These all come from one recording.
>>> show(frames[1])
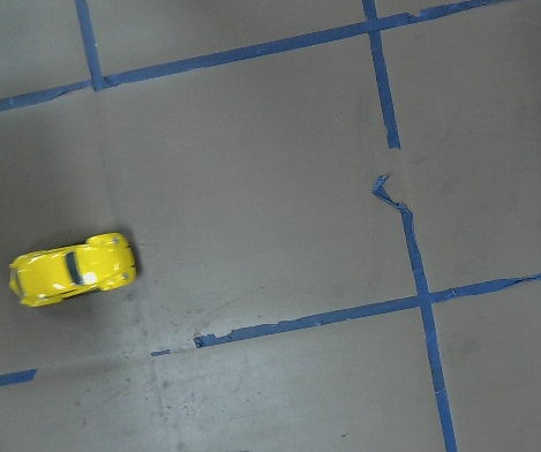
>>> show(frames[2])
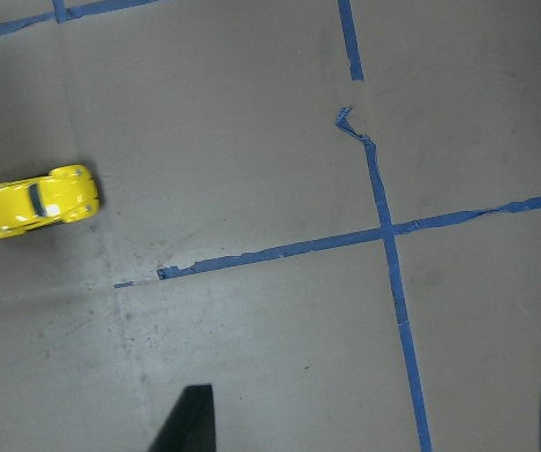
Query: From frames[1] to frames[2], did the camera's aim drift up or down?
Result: down
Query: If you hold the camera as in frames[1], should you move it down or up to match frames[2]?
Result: down
